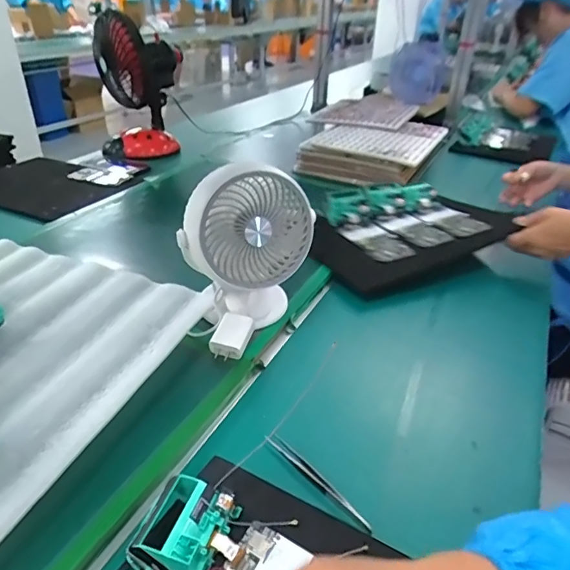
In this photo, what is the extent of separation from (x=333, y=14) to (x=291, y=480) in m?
1.563

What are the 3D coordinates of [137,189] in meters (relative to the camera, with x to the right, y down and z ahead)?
(-0.347, -0.225, 1.121)

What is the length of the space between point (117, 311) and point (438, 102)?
1443mm

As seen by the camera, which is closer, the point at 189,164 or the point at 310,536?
the point at 310,536

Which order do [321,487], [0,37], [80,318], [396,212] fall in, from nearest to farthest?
[321,487]
[80,318]
[396,212]
[0,37]

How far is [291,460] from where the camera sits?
446 mm

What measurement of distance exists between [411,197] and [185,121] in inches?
29.10

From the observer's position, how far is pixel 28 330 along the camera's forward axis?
1.831 ft

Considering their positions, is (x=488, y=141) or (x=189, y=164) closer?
(x=189, y=164)

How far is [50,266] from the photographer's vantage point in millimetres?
699

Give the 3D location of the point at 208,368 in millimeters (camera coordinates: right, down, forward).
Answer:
(-86, 93, 534)

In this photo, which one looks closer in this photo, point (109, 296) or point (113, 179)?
point (109, 296)

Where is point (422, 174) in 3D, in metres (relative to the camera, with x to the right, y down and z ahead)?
(0.447, -0.358, 1.553)

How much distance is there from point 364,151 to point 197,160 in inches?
16.87

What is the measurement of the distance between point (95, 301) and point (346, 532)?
0.408 metres

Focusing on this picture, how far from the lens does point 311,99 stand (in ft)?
5.591

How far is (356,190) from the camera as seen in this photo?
0.862m

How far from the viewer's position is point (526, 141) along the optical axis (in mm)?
1635

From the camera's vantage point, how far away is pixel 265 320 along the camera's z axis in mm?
607

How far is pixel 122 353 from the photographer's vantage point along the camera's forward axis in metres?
0.536

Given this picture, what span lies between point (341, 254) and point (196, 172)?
0.604 meters

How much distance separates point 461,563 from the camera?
28.8 cm

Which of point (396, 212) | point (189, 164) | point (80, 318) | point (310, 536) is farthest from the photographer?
point (189, 164)
